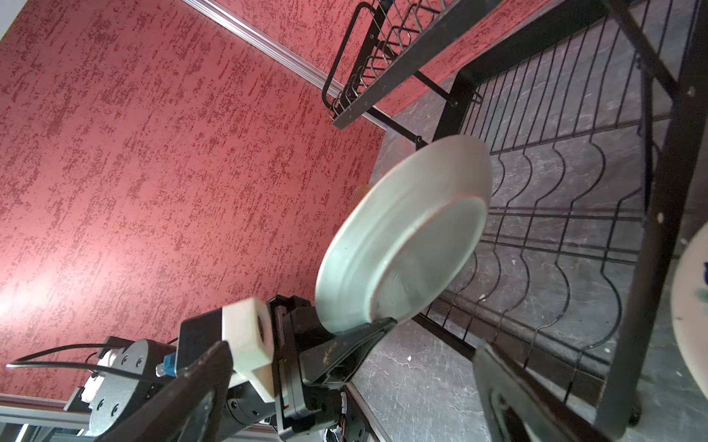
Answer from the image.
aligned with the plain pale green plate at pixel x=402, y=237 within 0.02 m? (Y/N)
N
